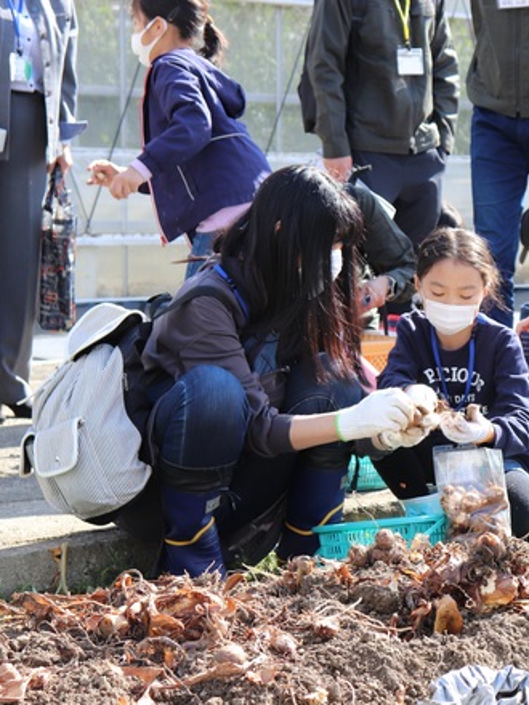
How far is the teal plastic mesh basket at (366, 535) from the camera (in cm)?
720.5
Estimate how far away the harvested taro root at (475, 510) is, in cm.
672.7
